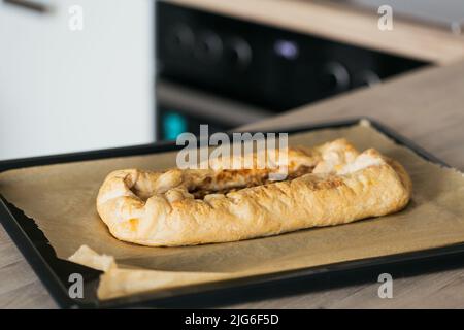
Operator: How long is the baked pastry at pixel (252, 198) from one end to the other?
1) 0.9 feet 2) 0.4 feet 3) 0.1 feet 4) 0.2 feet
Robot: 1
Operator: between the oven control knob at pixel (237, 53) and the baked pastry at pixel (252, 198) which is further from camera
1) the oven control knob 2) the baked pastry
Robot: 1
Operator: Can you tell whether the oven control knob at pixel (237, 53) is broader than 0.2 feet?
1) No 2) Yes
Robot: 1
